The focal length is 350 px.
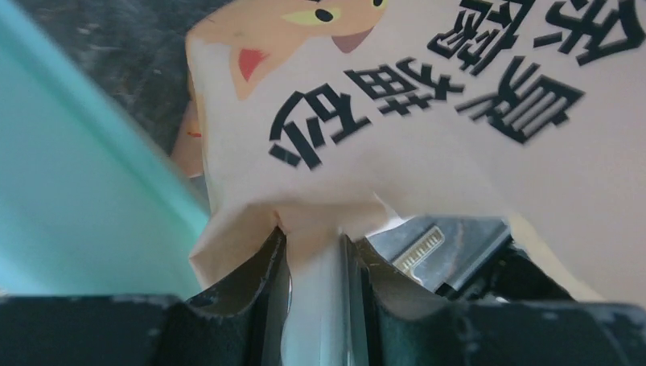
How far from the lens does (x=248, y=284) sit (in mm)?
83

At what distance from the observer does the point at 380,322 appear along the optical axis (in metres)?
0.060

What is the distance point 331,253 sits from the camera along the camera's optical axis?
124mm

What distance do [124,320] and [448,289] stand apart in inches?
18.79

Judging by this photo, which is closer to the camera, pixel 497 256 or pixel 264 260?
pixel 264 260

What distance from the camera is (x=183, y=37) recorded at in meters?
0.228

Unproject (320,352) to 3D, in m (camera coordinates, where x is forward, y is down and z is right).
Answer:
(0.110, 0.054, -0.001)

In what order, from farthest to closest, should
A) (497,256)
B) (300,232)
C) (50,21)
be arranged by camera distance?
(497,256)
(50,21)
(300,232)

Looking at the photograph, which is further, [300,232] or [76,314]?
[300,232]

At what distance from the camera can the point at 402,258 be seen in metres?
0.383

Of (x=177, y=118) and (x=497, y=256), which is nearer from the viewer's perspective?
(x=177, y=118)

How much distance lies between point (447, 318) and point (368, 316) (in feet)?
0.123

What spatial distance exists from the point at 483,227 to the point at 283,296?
407mm

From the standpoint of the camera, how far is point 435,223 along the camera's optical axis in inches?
15.73

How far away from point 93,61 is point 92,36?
14 millimetres

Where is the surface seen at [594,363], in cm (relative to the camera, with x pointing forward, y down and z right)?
(3.0, 1.6, 2.4)

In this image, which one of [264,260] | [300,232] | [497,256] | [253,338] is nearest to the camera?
[253,338]

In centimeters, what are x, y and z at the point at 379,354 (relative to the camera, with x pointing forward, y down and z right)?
(6.1, 3.1, 1.0)

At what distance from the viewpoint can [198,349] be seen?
4.3 centimetres

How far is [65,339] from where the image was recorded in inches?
1.23

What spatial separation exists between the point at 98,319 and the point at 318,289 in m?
0.091

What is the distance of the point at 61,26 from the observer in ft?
0.651
